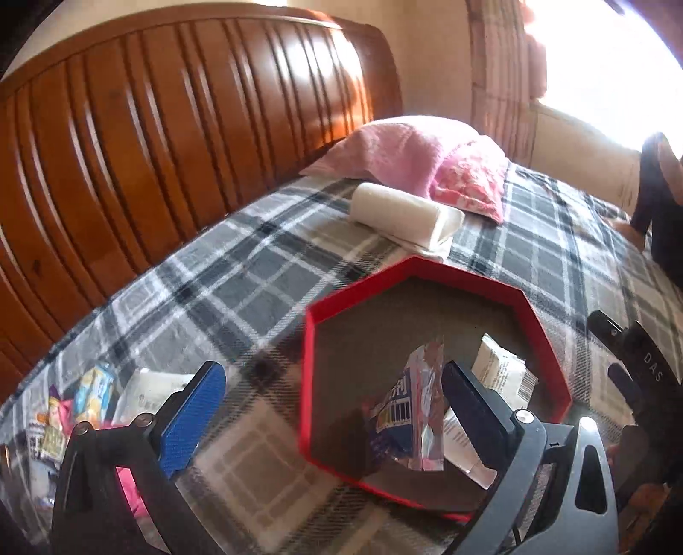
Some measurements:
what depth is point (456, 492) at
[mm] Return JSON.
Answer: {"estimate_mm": 152}
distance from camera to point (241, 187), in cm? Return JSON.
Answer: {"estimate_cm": 53.5}
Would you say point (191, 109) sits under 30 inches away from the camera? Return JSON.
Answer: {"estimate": true}
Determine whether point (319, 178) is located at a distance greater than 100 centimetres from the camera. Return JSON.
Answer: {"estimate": false}
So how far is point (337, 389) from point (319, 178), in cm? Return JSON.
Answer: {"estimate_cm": 51.9}
